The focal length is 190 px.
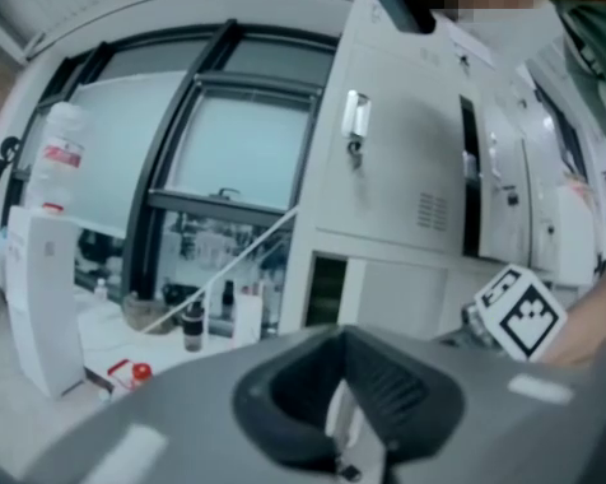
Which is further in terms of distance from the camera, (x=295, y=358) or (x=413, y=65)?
(x=413, y=65)

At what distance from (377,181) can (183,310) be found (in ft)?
2.978

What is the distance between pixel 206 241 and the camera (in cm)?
113.3

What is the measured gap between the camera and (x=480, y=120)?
250 mm

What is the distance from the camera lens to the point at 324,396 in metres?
0.084

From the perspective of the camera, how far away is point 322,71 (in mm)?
1120

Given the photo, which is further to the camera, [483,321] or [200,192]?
[200,192]

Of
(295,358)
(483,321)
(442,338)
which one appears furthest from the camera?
(442,338)

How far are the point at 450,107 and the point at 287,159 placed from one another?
891 mm

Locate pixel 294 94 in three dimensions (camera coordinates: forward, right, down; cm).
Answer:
(102.9, -8.7, -91.6)

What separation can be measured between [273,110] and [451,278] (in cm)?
128.3

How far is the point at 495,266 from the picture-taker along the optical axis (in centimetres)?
29.1

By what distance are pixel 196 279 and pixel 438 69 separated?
57.71 inches

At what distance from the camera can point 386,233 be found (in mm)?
285

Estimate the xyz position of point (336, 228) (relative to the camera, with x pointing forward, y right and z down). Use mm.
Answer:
(283, 50, -20)

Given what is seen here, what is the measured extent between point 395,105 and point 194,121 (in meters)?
1.250

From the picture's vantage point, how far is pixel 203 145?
1050 mm

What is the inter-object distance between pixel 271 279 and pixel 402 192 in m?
0.952

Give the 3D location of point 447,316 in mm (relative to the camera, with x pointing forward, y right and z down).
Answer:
(283, 262, 146)

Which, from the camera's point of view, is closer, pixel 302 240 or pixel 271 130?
pixel 302 240

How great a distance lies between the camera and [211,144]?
1054 millimetres

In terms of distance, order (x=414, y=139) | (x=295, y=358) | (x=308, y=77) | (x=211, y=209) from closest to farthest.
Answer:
1. (x=295, y=358)
2. (x=414, y=139)
3. (x=211, y=209)
4. (x=308, y=77)

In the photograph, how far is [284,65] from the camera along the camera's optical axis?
1.126 meters
